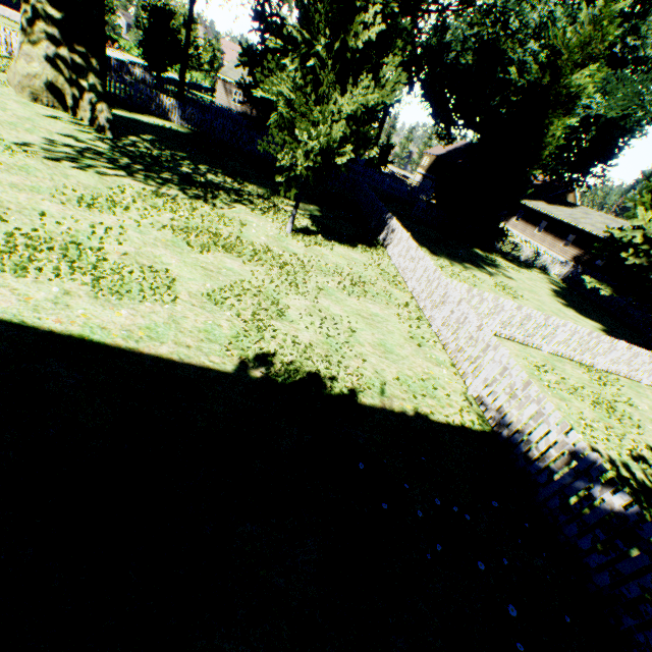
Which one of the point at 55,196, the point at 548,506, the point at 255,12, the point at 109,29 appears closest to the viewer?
the point at 548,506

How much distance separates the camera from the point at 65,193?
8.00m

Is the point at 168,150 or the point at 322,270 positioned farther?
the point at 168,150

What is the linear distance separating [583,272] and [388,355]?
105ft

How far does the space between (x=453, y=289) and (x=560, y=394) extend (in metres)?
4.26

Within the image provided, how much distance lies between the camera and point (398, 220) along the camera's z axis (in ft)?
74.6

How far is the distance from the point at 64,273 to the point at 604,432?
12.4 meters

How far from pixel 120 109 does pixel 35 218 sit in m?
16.4

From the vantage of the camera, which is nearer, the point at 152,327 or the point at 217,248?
the point at 152,327

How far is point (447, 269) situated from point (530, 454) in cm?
1216

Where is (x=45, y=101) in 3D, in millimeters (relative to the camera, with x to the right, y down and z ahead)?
(-11320, -9060, 13148)

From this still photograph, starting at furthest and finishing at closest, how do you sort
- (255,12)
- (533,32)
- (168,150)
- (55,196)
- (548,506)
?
1. (533,32)
2. (255,12)
3. (168,150)
4. (55,196)
5. (548,506)

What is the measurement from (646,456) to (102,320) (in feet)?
40.1

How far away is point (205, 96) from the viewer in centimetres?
4897

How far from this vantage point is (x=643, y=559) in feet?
12.7

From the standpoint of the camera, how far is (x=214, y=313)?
629 cm

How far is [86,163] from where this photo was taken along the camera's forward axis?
404 inches

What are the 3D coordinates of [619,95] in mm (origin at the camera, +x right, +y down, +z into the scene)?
(29357, -23048, 32562)

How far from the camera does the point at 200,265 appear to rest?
7.57 meters

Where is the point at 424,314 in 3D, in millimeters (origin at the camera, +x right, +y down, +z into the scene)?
(3096, -369, 10266)

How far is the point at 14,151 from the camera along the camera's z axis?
28.9 feet

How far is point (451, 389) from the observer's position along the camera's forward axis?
7227 mm

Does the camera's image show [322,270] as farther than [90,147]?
No
